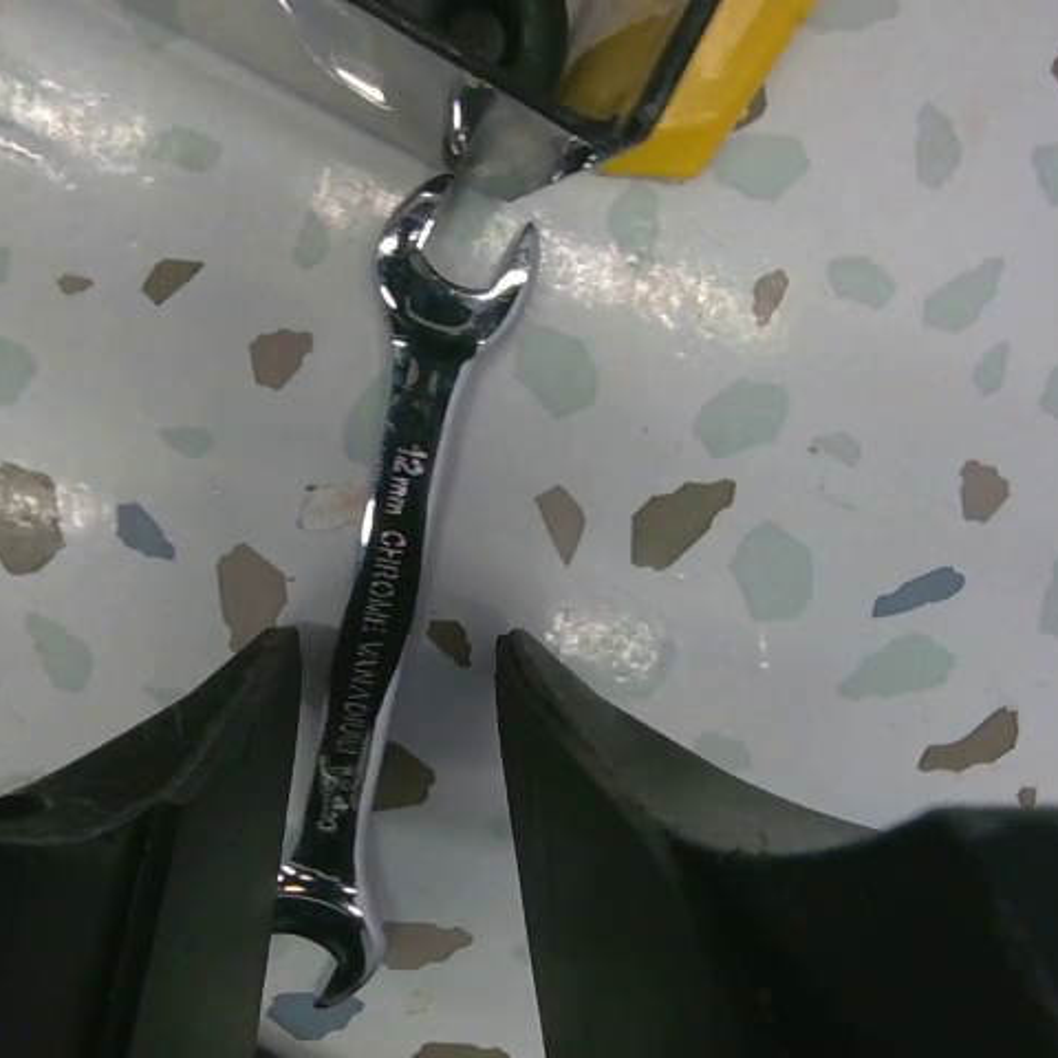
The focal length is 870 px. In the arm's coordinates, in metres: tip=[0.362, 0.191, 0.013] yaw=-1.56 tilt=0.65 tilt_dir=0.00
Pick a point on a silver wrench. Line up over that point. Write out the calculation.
Silver wrench: at (393, 596)
Where the gripper would land: (392, 646)
Error right in the image ≈ 0.000 m
Error up in the image ≈ 0.009 m
Image right, in the arm's axes = (cos(yaw), sin(yaw)) = (cos(-1.56), sin(-1.56)) = (0.011, -1.000)
Image up, in the arm's axes = (-sin(yaw), cos(yaw)) = (1.000, 0.011)
Move = error right × image right + error up × image up = 0.000 × (0.011, -1.000) + 0.009 × (1.000, 0.011) = (0.009, 0.000) m
New position = tip + move = (0.362, 0.191) + (0.009, 0.000) = (0.371, 0.191) m
Distance to move = √(0.009² + 0.000²) = 0.009 m
Lined up already (within 0.02 m)? 0.009 < 0.02, so yes
